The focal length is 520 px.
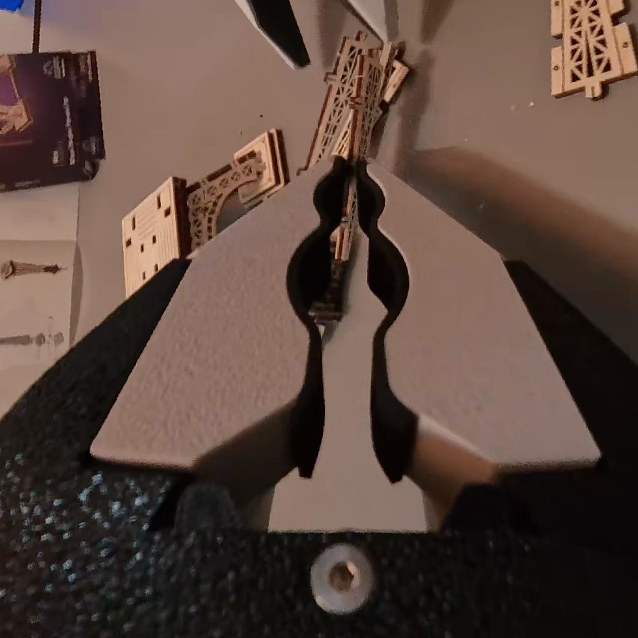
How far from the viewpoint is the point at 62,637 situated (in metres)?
0.054

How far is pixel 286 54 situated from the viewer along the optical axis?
0.165 meters

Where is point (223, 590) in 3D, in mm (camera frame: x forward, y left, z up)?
(56, 9, -24)

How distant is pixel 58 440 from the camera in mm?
72

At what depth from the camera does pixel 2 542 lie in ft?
0.210

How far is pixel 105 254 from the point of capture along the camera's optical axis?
1.057 feet

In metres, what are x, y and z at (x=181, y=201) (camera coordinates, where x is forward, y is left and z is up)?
(0.184, 0.049, 0.044)

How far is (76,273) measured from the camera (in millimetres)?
349

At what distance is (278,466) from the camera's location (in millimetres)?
78

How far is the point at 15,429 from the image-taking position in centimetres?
7.4

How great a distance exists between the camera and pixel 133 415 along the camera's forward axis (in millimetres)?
75
